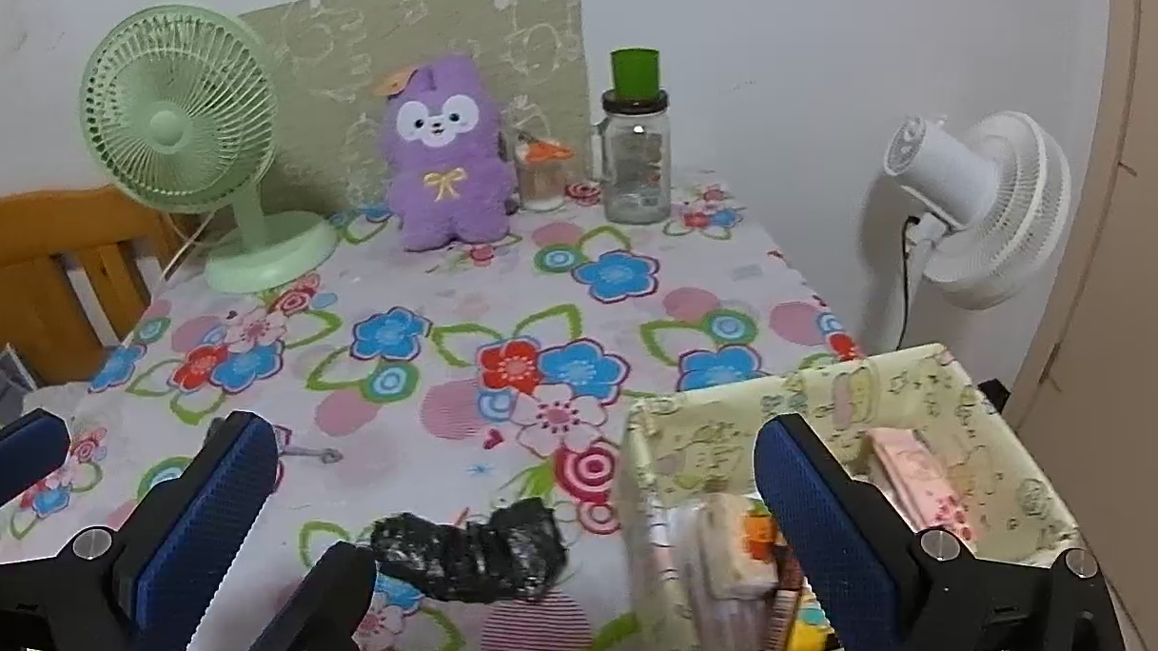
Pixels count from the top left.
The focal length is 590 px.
Operator: The purple plush rabbit less wide than 200 mm?
Robot: Yep.
Operator: Looking at this photo, what's the depth of the white fan? Measure in mm.
Robot: 577
Operator: How far into the scene is the purple plush rabbit, counting from the camera? Measure in mm.
Robot: 621
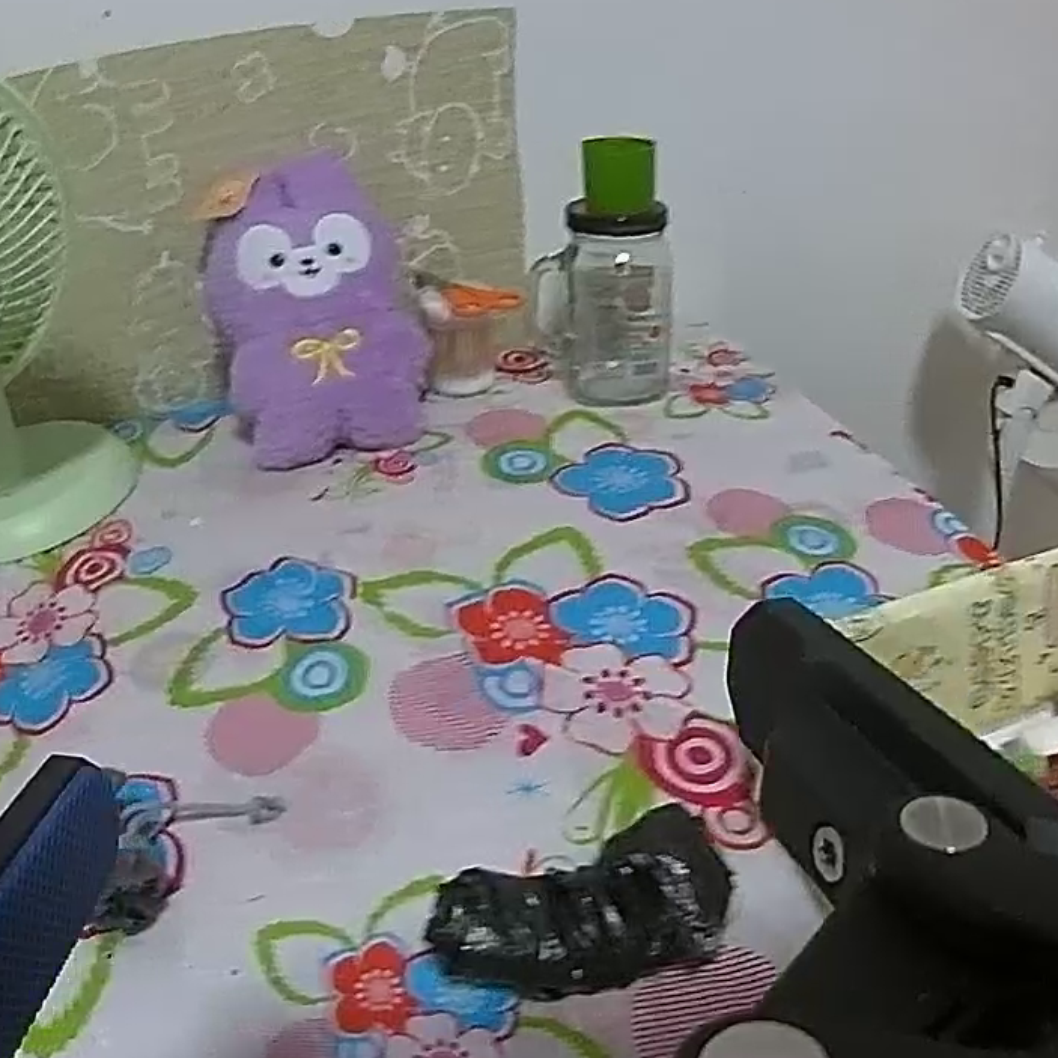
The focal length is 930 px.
Operator: The purple plush toy less wide than 80 mm?
Robot: Nope.
Operator: Looking at this photo, what's the depth of the purple plush toy? Measure in mm.
Robot: 595
Operator: How far into the scene is the green lid, counting from the camera? Measure in mm.
Robot: 590
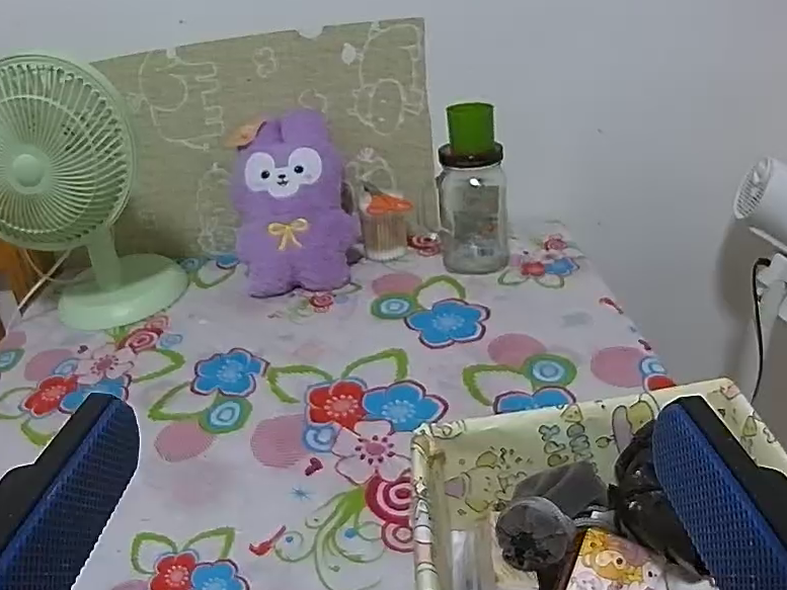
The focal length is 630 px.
Operator: Looking at this photo, what's the depth of the yellow patterned fabric box? Measure in mm.
Robot: 336
Operator: How far into the scene is the green desk fan, counting from the camera? Measure in mm.
Robot: 541
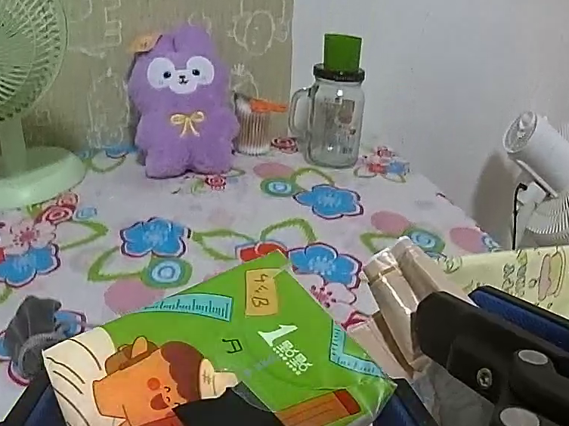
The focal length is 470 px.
Operator: Looking at this photo, what's the depth of the green pack? Measure in mm.
Robot: 101
Operator: How far into the scene is the purple plush toy, counting from the camera? Measure in mm.
Robot: 588
